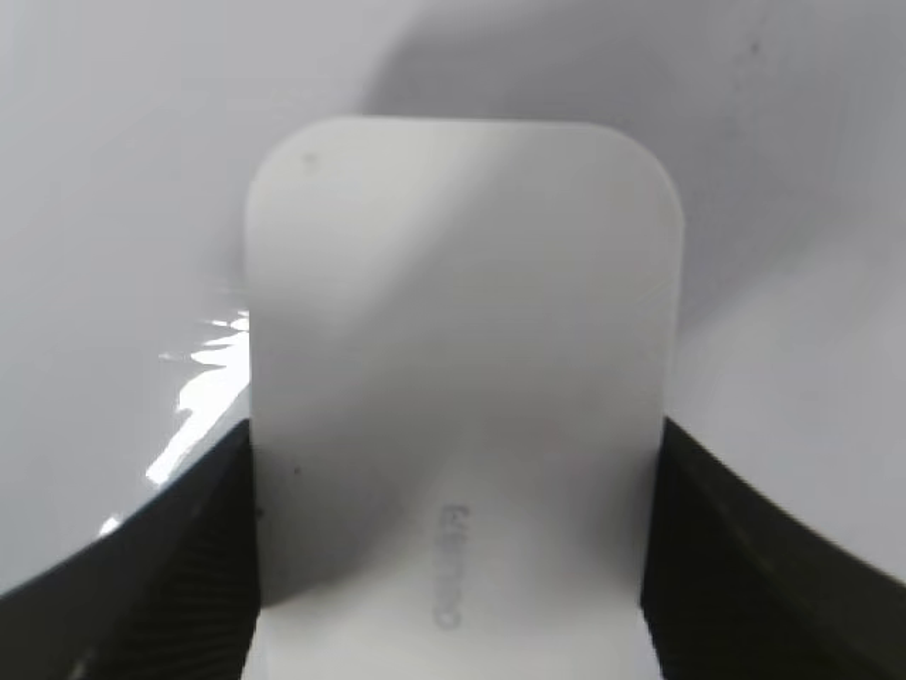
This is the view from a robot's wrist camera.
Measured from the fingertips, the eraser is 29 mm away.
